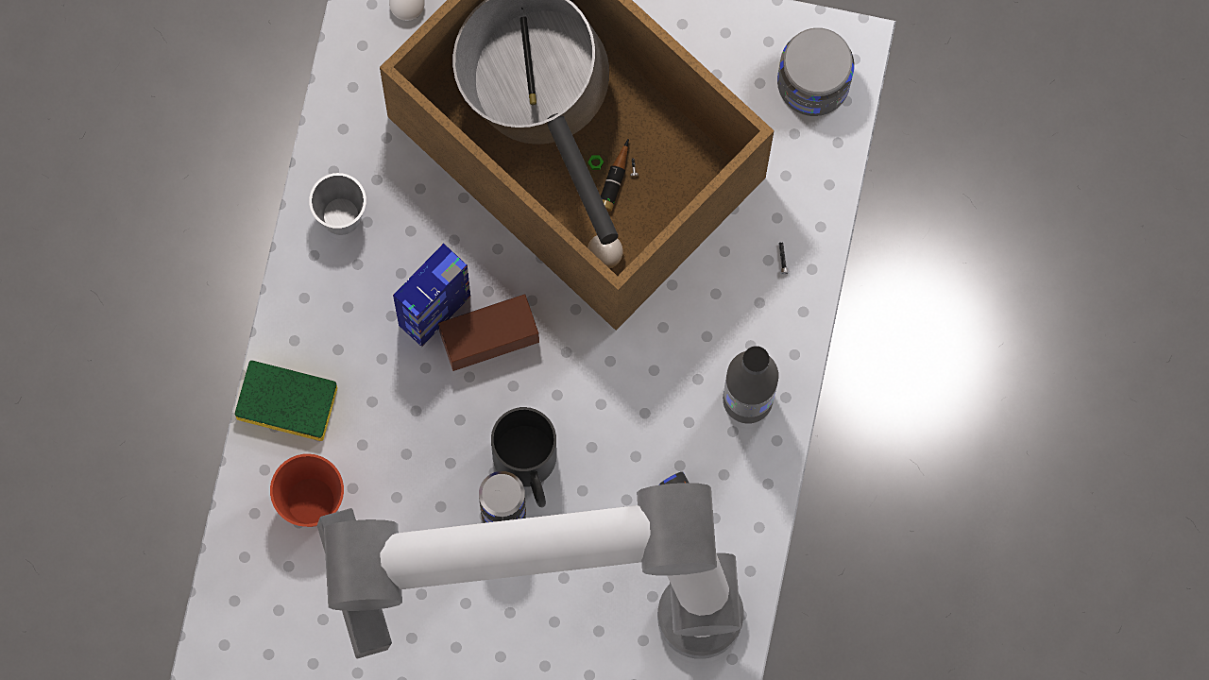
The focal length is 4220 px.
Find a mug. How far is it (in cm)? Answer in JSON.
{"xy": [525, 448], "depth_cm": 498.5}
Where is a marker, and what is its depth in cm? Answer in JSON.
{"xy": [614, 178], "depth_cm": 503.7}
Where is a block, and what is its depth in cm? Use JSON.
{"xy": [488, 332], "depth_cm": 496.4}
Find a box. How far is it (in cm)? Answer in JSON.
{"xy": [432, 295], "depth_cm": 485.6}
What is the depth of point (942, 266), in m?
5.79
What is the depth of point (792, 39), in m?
5.00
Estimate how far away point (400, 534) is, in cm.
435.1
